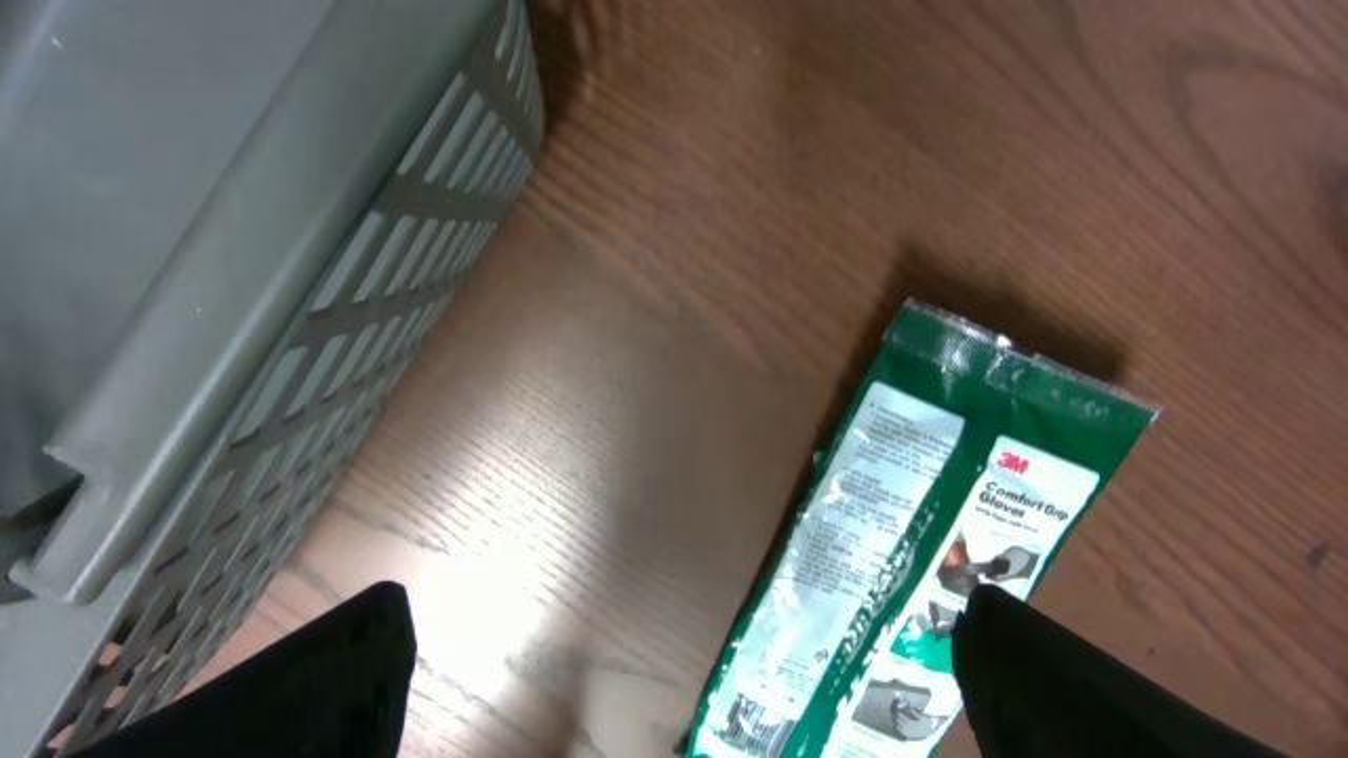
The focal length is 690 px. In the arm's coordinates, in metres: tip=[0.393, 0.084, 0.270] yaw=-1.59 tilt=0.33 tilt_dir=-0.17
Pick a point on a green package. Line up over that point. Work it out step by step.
Green package: pixel (984, 439)
Going straight down, the gripper lands at: (653, 373)
Gap right in the picture ≈ 0.166 m
Gap up in the picture ≈ -0.028 m
Picture right, in the arm's axes = (cos(yaw), sin(yaw)) = (cos(-1.59), sin(-1.59)) = (-0.019, -1.000)
Picture up, in the arm's axes = (-sin(yaw), cos(yaw)) = (1.000, -0.019)
Move = gap right × picture right + gap up × picture up = 0.166 × (-0.019, -1.000) + (-0.028) × (1.000, -0.019) = (-0.031, -0.165) m
Goal = tip + move = (0.393, 0.084) + (-0.031, -0.165) = (0.362, -0.081) m
Distance to move = √((-0.031)² + (-0.165)²) = 0.168 m
Lined up before the move (within 0.02 m)? 0.168 ≥ 0.02, so no
